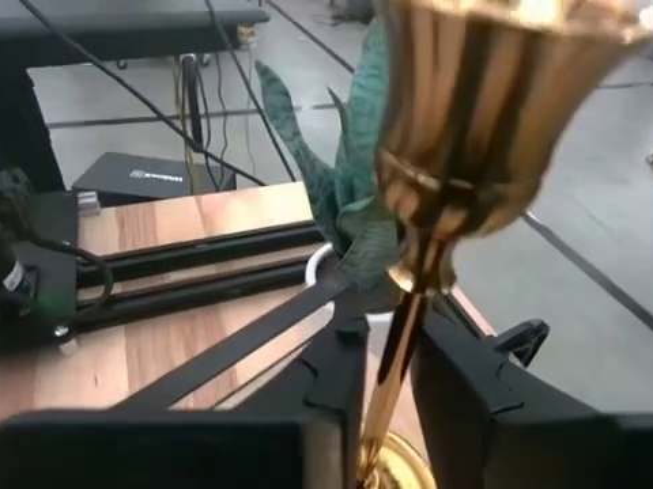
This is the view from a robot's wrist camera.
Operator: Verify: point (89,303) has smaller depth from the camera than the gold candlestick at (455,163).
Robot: No
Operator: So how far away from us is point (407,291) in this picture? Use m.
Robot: 0.084 m
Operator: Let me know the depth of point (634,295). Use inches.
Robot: 69.9 in
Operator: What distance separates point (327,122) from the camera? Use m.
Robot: 2.815 m
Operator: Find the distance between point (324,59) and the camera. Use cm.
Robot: 375.8 cm
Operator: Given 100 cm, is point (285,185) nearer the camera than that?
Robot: Yes
